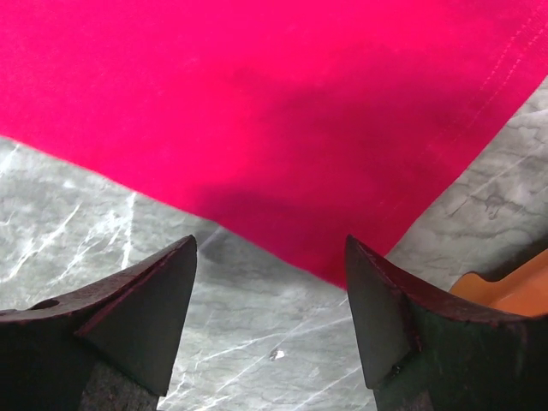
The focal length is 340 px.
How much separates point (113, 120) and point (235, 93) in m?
0.05

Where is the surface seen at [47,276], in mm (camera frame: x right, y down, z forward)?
(-111, 34, 158)

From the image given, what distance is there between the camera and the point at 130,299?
85 mm

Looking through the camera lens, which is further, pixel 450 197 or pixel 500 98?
pixel 450 197

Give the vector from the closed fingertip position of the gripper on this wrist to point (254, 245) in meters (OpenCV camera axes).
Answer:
(-0.007, 0.001, 0.008)

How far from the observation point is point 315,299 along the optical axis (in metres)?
0.18

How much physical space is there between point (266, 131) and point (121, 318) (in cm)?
8.3

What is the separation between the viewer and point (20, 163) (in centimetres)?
13.2

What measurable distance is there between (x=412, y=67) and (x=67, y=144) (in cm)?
13.4

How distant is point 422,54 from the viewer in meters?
0.12

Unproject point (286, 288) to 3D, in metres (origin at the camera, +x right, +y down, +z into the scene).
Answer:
(0.003, 0.043, 0.171)

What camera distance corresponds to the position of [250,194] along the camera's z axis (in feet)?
0.47

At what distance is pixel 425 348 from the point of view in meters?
0.07

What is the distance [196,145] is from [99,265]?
0.253 feet

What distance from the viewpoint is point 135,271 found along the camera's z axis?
0.329 feet

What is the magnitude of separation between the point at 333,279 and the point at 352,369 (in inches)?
2.91

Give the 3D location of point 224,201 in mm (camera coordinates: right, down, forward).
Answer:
(-24, -1, 145)

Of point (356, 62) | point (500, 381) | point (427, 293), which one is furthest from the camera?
point (356, 62)

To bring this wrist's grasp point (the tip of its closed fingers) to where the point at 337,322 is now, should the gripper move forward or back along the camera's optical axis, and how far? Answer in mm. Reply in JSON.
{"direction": "forward", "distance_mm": 36}

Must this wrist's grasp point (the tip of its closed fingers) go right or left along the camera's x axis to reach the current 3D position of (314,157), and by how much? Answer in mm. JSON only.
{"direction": "right", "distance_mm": 19}

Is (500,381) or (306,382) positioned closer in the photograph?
(500,381)

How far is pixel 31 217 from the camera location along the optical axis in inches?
5.65

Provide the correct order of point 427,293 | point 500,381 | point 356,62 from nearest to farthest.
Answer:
point 500,381, point 427,293, point 356,62

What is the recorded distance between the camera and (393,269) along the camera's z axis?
0.341 feet

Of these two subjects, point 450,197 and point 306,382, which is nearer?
point 450,197

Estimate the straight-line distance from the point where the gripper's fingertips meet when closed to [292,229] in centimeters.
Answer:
1.4

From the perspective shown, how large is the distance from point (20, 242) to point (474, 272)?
0.22 meters
